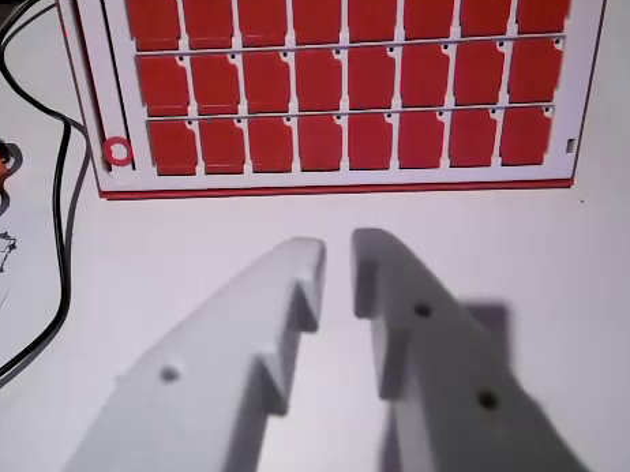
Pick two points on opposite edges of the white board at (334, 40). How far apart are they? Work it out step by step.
True span ≈ 30.7 cm
Edges: (64, 40), (597, 40)
Span in pixels = 597 − 64 = 533 px
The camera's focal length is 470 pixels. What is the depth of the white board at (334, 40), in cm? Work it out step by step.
Distance = focal length × true span / span in pixels = 470 × 30.7 / 533 = 27.1 cm
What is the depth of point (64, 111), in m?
0.358
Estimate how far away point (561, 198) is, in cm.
30.6
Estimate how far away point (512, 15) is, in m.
0.266
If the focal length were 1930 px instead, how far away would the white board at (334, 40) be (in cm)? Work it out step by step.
Distance = focal length × true span / span in pixels = 1930 × 30.7 / 533 = 111.2 cm
